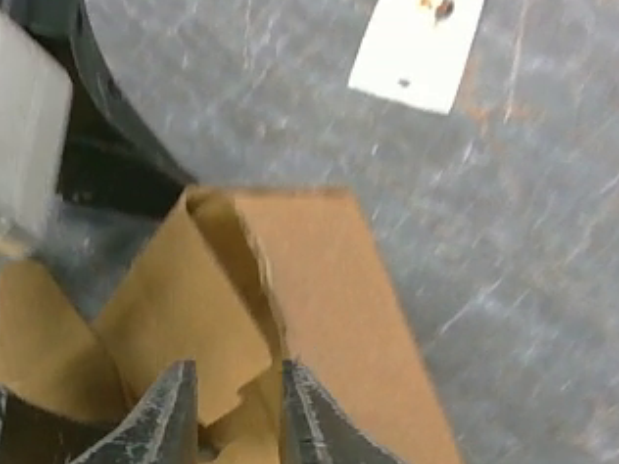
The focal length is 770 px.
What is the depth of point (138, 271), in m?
0.23
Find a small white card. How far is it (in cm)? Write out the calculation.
Position in the image: (422, 24)
Edges: (378, 2), (474, 31)
Size in pixels = sqrt((474 - 378)^2 + (31 - 2)^2) = 100 px
Real size ≈ 4.3 cm
Distance = focal length * real size / size in pixels = 770 * 4.3 / 100 = 33.1 cm
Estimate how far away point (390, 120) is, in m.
0.32
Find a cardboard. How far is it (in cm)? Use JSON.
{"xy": [247, 278], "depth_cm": 19.6}
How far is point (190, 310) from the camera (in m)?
0.21
